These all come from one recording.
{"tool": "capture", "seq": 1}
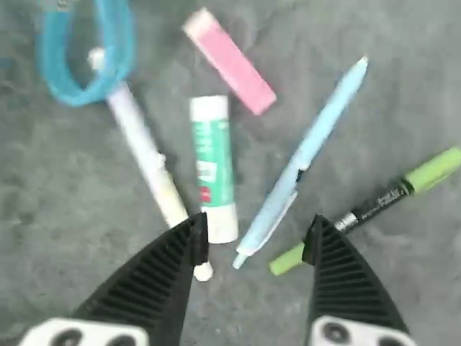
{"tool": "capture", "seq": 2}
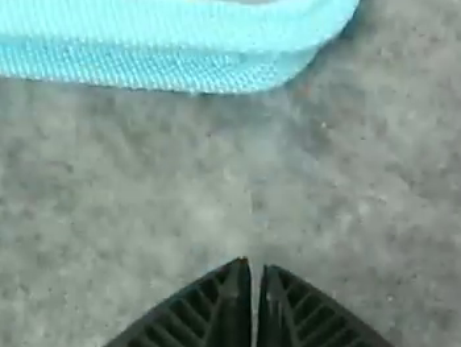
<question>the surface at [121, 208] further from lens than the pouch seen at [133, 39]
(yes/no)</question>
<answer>yes</answer>
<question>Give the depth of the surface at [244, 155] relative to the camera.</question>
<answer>That's 14.0 cm.</answer>
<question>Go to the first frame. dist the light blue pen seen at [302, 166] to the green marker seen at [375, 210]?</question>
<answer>Estimated: 5.4 cm.</answer>
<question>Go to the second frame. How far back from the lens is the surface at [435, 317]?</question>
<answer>Estimated at 13.4 cm.</answer>
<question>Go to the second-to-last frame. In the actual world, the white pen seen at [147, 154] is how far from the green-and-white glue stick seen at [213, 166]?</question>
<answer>About 3.9 cm.</answer>
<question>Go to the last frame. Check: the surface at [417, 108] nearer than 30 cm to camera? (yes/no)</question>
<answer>yes</answer>
